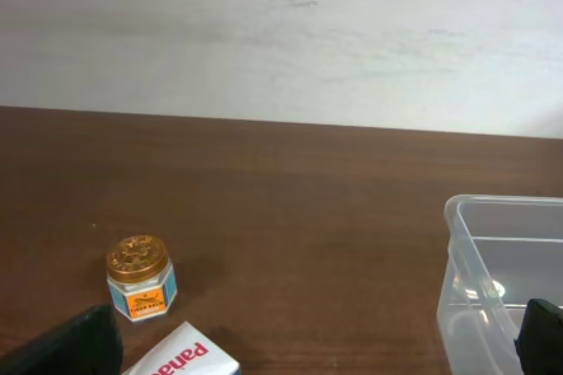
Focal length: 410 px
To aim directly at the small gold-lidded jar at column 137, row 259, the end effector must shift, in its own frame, down.
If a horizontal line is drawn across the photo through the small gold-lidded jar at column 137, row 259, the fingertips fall below it.
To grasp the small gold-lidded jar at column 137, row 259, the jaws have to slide left.
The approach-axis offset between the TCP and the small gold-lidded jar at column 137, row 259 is 15.2 cm.
